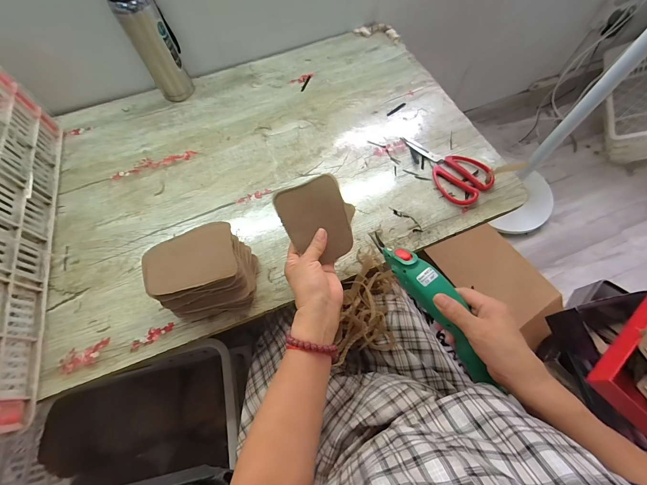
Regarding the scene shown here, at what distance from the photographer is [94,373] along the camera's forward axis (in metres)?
0.422

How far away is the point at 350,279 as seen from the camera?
1.555 feet

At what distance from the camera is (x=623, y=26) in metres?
1.036

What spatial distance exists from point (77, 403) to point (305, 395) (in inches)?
24.18

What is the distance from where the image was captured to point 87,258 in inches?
20.16

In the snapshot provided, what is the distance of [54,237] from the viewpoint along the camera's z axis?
524 mm

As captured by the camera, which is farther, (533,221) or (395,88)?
(533,221)

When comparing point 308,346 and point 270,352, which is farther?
point 270,352

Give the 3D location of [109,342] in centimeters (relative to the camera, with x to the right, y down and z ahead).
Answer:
(-32.7, 15.4, 44.1)

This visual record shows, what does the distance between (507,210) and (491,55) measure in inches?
37.21

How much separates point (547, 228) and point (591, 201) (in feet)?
0.893

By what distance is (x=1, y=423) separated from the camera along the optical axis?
1.202ft

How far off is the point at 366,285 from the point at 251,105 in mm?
495

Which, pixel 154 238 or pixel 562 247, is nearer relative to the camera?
pixel 154 238

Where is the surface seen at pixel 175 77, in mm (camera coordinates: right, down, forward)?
(-326, -365, 636)

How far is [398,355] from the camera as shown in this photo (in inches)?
16.98

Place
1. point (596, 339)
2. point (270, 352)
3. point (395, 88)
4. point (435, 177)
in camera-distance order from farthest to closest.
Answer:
point (596, 339) → point (395, 88) → point (435, 177) → point (270, 352)

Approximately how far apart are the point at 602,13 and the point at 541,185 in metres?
0.661

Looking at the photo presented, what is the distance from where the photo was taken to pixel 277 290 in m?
0.468

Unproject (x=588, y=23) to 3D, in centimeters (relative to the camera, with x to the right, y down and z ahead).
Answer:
(101.6, -84.0, 110.2)

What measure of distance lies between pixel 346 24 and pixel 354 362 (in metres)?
0.802

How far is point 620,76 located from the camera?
0.656 metres

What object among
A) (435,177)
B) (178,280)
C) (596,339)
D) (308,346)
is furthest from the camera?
(596,339)
